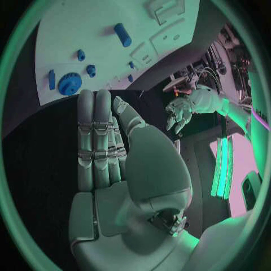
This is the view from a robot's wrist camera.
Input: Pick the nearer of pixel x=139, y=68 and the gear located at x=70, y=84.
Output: the gear located at x=70, y=84
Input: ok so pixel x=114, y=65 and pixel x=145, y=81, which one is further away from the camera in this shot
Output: pixel x=145, y=81
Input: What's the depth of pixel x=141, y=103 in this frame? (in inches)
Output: 47.4 inches
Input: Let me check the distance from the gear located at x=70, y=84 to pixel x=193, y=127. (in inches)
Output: 127.6 inches
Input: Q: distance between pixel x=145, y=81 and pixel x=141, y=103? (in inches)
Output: 30.7 inches
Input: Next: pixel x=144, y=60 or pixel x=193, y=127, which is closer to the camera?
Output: pixel x=144, y=60
